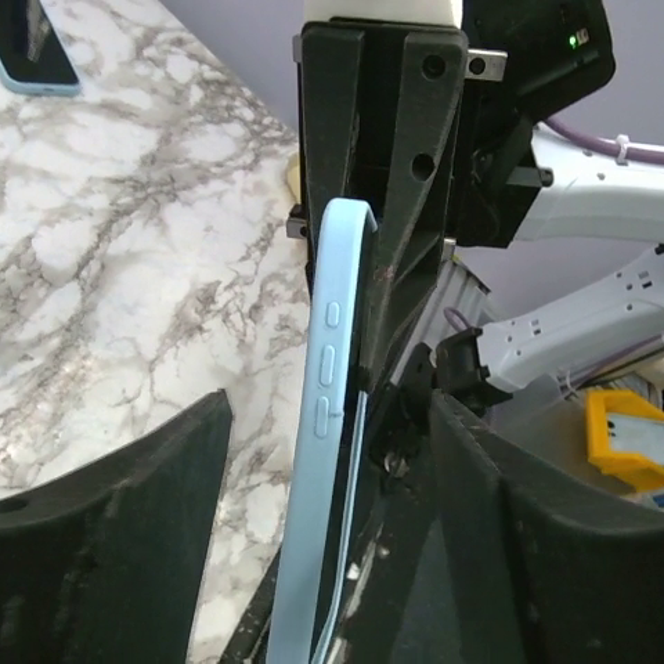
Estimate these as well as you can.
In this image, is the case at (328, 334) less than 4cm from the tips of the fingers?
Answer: Yep.
